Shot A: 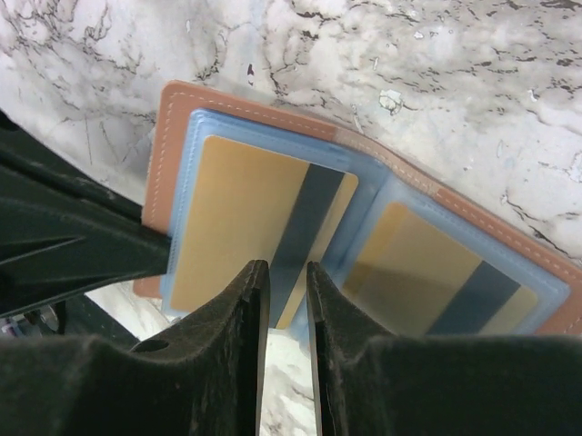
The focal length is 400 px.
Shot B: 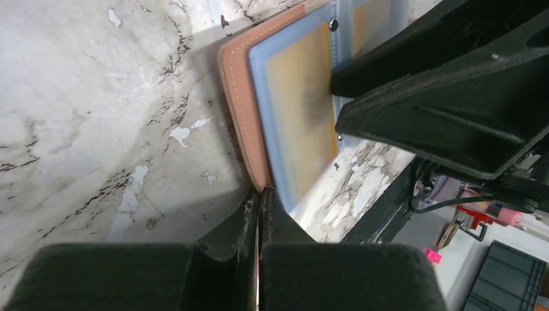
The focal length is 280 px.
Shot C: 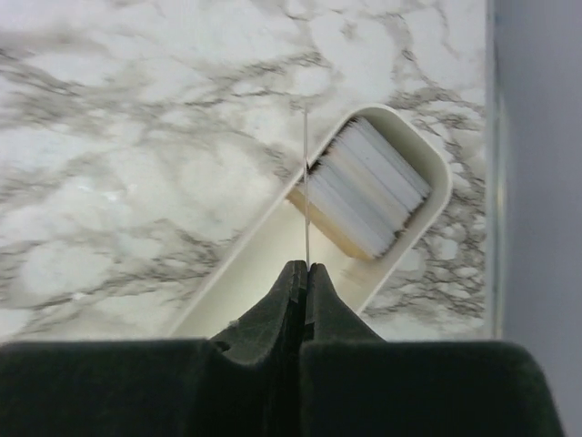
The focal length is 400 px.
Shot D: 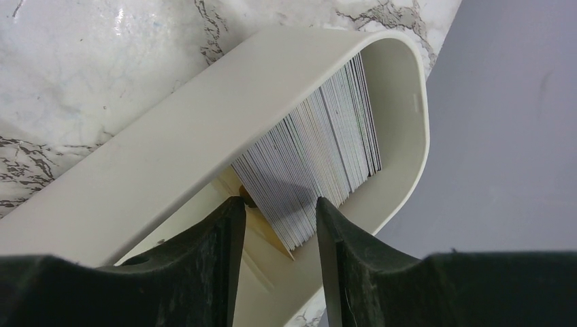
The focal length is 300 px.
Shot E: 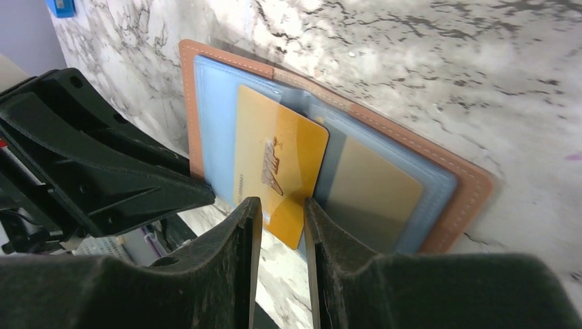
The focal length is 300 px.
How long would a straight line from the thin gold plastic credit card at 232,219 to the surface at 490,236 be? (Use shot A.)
Just about 0.088 m.
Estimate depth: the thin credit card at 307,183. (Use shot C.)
Its depth is about 0.301 m.
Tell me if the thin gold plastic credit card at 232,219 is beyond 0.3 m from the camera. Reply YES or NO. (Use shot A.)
NO
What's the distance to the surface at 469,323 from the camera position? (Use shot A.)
0.132 m from the camera.
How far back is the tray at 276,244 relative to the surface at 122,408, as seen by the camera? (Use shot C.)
The tray at 276,244 is 0.322 m farther back.
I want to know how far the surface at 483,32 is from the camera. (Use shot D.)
It's 0.282 m away.
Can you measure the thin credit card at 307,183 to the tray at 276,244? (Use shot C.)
About 0.076 m, straight-line.
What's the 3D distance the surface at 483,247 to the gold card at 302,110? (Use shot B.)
About 2.908 m apart.
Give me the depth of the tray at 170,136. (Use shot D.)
The tray at 170,136 sits about 0.118 m away.
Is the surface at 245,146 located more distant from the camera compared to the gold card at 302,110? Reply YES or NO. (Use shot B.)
NO
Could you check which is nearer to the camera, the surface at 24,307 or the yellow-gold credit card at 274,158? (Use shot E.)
It looks like the surface at 24,307 is nearer.
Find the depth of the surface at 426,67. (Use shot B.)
It's 0.148 m away.
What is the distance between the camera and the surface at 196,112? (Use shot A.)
About 0.129 m.
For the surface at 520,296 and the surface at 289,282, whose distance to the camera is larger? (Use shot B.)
My answer is the surface at 520,296.
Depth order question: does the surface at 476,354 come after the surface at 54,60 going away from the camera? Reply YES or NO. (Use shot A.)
NO
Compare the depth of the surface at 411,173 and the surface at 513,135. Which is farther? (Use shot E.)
Farther: the surface at 411,173
